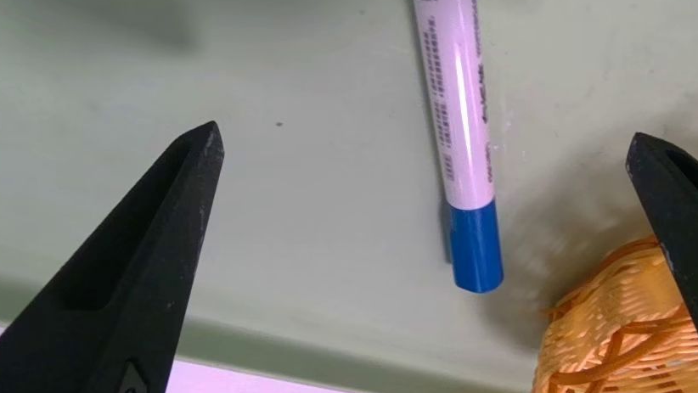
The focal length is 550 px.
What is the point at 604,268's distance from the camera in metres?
0.213

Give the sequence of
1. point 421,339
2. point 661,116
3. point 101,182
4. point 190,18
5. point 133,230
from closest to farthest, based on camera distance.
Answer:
point 133,230
point 190,18
point 101,182
point 661,116
point 421,339

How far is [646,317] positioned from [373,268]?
90 mm

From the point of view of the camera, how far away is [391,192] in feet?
0.589

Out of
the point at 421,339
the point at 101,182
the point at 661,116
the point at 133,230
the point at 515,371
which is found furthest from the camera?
the point at 515,371

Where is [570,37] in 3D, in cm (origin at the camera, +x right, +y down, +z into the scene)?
(6.7, -4.8, 15.9)

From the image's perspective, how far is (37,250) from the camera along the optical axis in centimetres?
16.9

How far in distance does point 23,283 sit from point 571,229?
7.35 inches

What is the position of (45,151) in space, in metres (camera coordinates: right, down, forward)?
(-0.082, -0.012, 0.152)

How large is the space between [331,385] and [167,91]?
0.128 meters

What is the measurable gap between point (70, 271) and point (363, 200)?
10.7 centimetres

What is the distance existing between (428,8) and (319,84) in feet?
0.121

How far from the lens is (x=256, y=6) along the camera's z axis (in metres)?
0.139

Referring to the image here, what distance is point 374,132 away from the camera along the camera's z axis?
0.166 m

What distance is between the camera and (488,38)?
0.155 meters

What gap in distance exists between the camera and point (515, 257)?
0.207m

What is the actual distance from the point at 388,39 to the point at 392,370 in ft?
0.454

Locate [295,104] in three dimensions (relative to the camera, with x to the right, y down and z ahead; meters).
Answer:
(-0.015, -0.026, 0.156)

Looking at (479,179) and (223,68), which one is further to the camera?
(479,179)

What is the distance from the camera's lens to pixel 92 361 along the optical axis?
0.228 ft

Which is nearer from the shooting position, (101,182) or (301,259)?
(101,182)

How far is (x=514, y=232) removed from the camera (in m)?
0.199

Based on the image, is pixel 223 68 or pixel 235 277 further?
pixel 235 277
